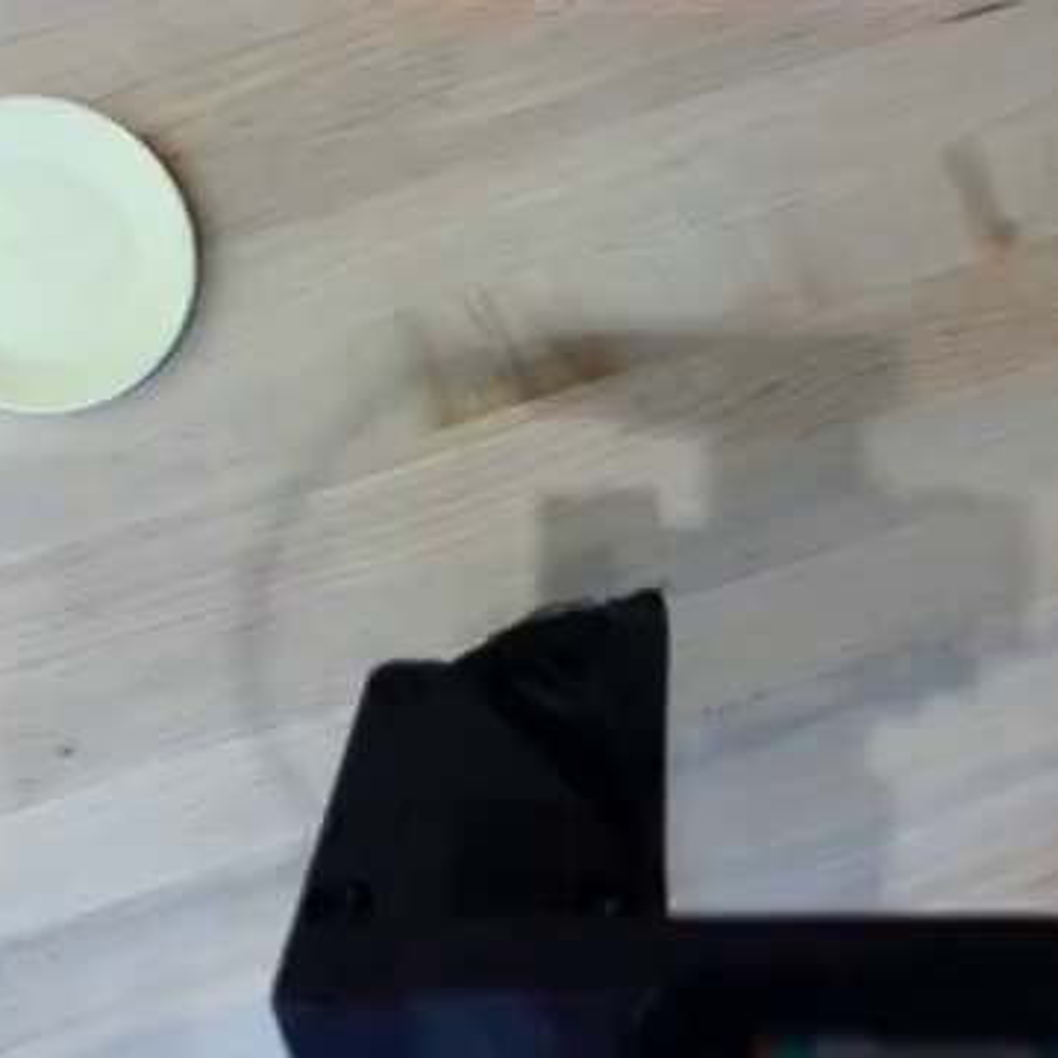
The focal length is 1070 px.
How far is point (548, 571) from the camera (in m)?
0.420
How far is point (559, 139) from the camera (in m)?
0.407
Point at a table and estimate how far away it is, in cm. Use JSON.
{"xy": [915, 265], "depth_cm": 41.7}
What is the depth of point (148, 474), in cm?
41.0
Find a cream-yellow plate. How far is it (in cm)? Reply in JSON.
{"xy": [36, 251], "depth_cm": 40.0}
